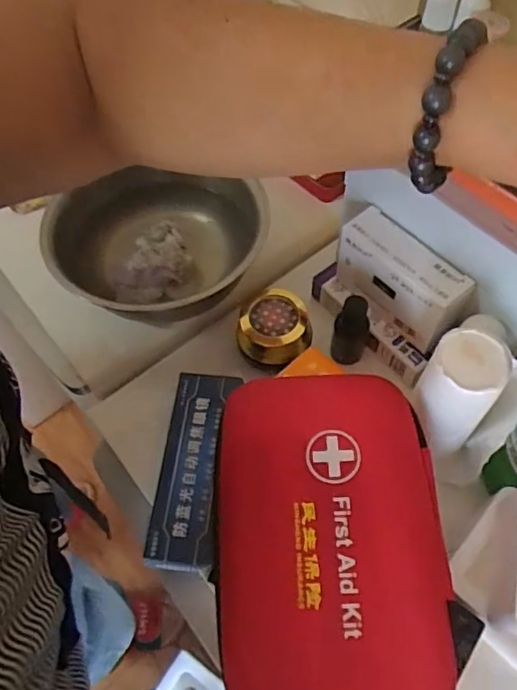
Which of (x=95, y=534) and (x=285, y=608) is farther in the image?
(x=95, y=534)

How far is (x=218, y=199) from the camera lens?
575 mm

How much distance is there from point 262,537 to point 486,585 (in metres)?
0.15

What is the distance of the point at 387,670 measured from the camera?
28.7cm

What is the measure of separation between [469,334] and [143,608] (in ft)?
3.82

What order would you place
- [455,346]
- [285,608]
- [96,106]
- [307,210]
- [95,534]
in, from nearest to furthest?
[96,106] < [285,608] < [455,346] < [307,210] < [95,534]

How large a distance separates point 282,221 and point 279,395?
0.30 metres

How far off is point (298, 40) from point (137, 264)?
1.079 feet

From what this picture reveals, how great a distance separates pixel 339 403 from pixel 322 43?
0.21 m

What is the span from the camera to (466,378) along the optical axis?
0.34 meters

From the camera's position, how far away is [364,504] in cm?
32.8

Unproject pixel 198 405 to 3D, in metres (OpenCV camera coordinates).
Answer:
(-0.050, 0.051, 0.455)

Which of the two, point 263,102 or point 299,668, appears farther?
point 299,668

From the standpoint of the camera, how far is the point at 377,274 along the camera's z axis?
0.45 m

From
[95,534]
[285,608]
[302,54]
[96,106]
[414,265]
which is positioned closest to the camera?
[302,54]

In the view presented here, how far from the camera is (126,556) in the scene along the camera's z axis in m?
1.32

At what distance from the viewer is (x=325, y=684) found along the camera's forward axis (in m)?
0.29

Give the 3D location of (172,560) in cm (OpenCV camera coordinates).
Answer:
(-6.3, 15.8, 39.7)

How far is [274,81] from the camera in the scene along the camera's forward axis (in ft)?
0.74

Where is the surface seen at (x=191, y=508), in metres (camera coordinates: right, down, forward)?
(-0.051, 0.125, 0.414)

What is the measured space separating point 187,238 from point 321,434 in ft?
0.92

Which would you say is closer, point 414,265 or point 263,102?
point 263,102

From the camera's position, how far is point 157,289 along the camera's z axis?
51.5cm
